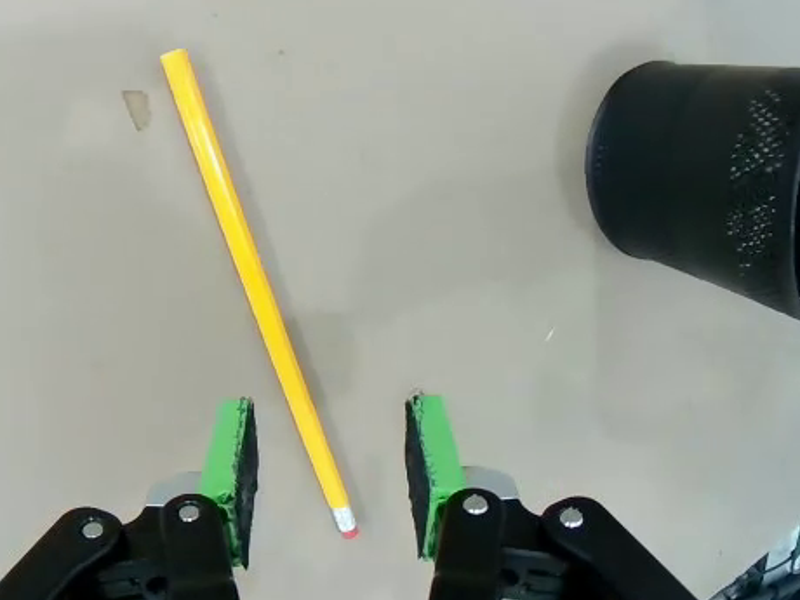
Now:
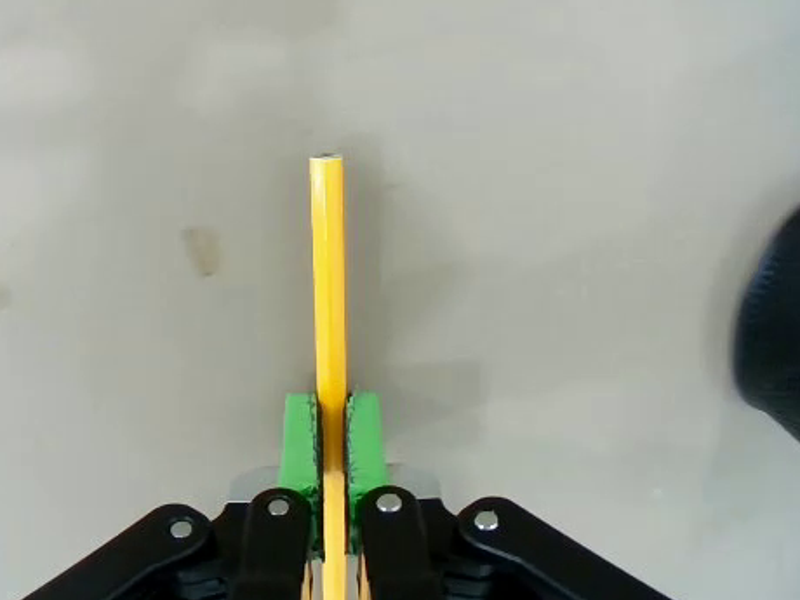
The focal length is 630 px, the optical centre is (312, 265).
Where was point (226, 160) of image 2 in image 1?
[154, 38]
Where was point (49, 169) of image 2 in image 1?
[18, 51]
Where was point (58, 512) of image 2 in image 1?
[8, 371]
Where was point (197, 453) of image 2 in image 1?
[131, 293]
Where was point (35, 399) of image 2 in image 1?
out of view
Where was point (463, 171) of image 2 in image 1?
[331, 42]
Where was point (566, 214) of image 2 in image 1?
[415, 76]
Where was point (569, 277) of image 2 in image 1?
[425, 126]
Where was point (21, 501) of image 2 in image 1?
out of view
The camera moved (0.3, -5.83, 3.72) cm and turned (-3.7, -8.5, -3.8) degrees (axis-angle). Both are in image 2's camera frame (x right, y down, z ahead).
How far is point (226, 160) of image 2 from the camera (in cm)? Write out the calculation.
Same point in image 1: (154, 38)
Lens distortion: too large to triangulate
Depth by eye ≈ 14.1 cm
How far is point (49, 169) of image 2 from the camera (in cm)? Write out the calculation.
Same point in image 1: (18, 51)
Lens distortion: too large to triangulate
Depth by eye ≈ 13.8 cm
